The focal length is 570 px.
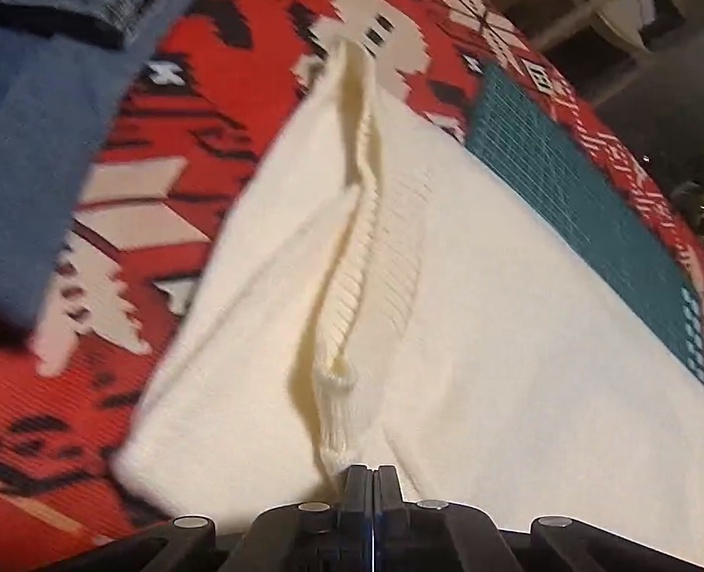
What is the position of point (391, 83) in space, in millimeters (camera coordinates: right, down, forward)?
(19, -105, 275)

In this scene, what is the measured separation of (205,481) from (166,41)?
0.164 meters

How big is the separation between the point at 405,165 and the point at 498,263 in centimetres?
5.8

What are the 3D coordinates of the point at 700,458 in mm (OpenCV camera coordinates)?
(228, 107, 304)

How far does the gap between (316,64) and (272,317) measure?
0.453ft

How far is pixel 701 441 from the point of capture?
312 mm

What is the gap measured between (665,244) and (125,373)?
1.532ft

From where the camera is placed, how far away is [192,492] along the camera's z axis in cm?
13.2

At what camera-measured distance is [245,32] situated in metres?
0.226

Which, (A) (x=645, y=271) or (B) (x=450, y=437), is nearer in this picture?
(B) (x=450, y=437)

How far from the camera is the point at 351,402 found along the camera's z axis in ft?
0.533

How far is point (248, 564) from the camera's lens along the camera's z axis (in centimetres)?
7.8

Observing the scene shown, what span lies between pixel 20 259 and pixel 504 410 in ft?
0.567

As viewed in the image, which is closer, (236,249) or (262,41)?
(236,249)

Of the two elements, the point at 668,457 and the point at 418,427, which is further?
the point at 668,457

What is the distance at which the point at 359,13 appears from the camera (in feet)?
0.935

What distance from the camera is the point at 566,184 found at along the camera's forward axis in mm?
350

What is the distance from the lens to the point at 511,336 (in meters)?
0.223

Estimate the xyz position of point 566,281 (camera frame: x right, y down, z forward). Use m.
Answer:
(0.107, -0.004, 0.267)

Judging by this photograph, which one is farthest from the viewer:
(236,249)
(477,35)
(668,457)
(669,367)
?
(477,35)

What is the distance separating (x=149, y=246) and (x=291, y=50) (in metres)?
0.124

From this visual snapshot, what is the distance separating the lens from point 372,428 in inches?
6.65

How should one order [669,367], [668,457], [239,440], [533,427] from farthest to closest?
[669,367], [668,457], [533,427], [239,440]
